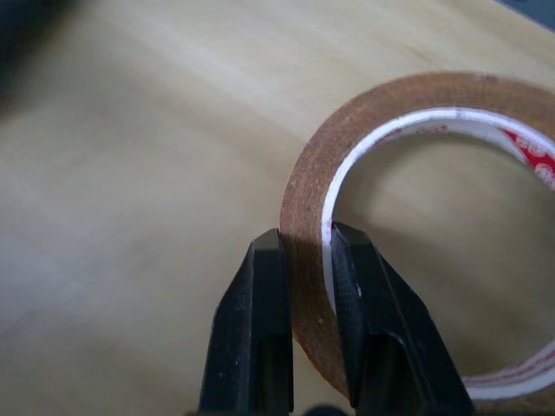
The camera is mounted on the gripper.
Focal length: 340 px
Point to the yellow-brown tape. column 391, row 113
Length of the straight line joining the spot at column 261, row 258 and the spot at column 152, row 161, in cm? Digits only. 6.6
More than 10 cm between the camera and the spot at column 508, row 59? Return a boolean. true
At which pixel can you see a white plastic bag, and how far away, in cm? not in the image
